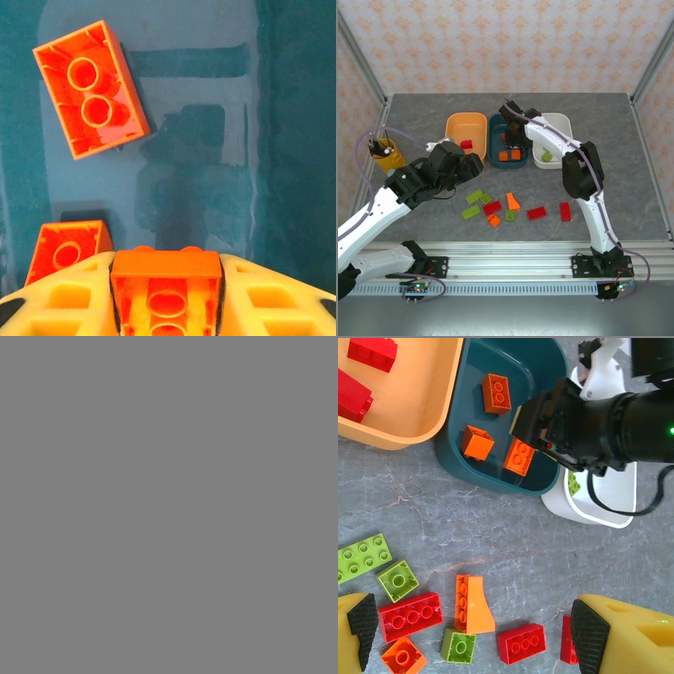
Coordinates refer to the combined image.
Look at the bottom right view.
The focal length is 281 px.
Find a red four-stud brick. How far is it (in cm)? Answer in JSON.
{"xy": [410, 616], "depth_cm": 29.7}
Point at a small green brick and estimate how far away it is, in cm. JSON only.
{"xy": [459, 645], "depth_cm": 32.1}
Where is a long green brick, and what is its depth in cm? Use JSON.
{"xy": [356, 558], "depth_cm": 28.4}
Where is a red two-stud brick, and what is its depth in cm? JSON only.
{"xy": [520, 643], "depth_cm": 35.4}
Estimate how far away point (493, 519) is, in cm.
38.5
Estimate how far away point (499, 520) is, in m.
0.39
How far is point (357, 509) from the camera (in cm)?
30.0
